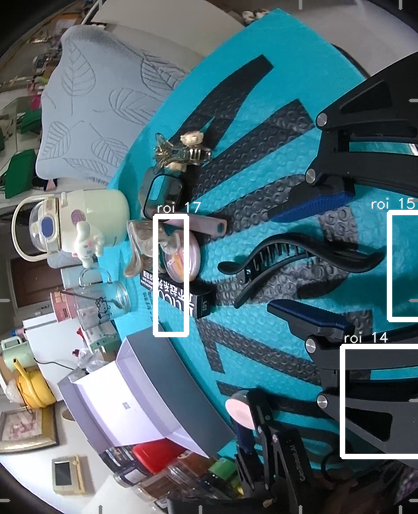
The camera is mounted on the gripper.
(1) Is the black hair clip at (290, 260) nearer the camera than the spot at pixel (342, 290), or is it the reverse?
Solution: The spot at pixel (342, 290), I think.
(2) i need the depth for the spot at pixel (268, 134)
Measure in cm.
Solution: The spot at pixel (268, 134) sits about 11.2 centimeters away.
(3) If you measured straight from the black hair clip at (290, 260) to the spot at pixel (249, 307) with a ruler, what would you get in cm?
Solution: Around 5.6 centimeters.
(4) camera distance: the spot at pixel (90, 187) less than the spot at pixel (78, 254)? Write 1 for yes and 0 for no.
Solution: 0
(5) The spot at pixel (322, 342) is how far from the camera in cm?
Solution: 6.9 centimeters from the camera.
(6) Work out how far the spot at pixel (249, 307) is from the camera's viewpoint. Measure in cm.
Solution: Depth: 15.8 centimeters.
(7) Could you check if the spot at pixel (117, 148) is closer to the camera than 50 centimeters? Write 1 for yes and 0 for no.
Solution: 1
